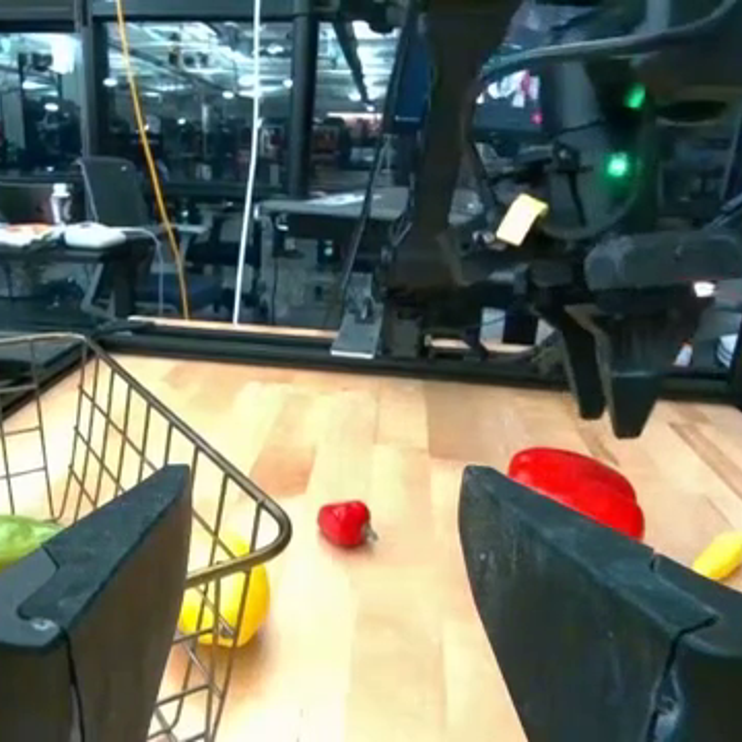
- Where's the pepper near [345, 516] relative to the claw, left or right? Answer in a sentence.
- To line up with the pepper near [345, 516], the gripper must shift right.
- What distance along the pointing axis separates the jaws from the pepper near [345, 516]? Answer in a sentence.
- Projected onto the approach axis, the distance from the fingertips to the pepper near [345, 516] comes to 10.8in.
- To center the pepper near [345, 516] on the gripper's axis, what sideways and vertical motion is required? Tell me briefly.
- Move 1.4in right and 6.8in down.
